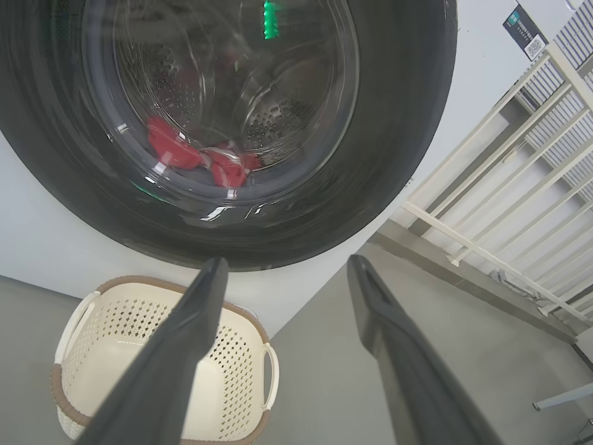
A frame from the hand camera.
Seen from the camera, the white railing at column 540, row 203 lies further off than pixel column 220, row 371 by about 3 ft.
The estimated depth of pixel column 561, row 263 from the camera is 6 ft.
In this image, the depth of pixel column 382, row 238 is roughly 5 ft.
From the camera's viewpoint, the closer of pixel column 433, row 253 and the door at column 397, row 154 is the door at column 397, row 154.
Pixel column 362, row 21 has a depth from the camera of 1 ft.
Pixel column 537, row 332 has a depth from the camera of 6 ft.
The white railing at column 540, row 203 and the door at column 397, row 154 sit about 5 ft from each other.
